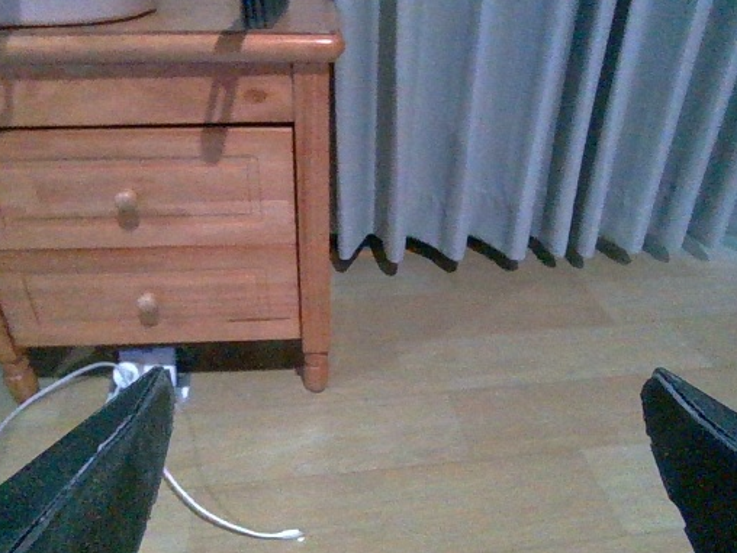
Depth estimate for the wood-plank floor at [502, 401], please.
About 35.2 in.
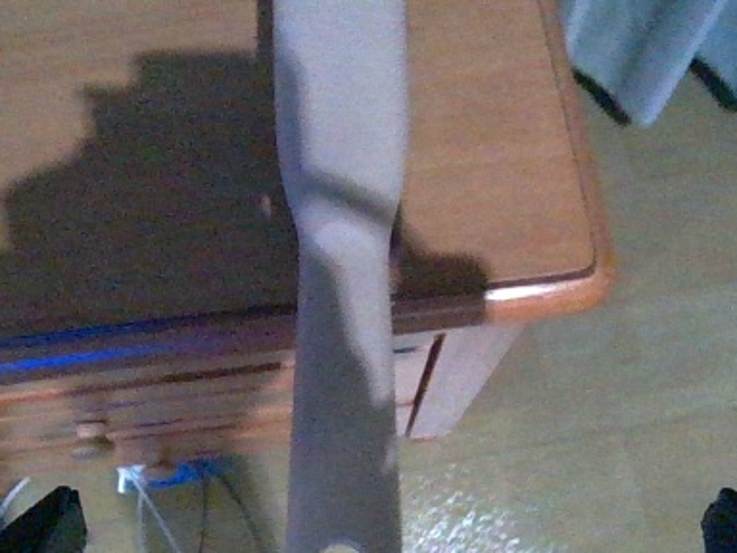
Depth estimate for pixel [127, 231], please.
About 10.3 in.
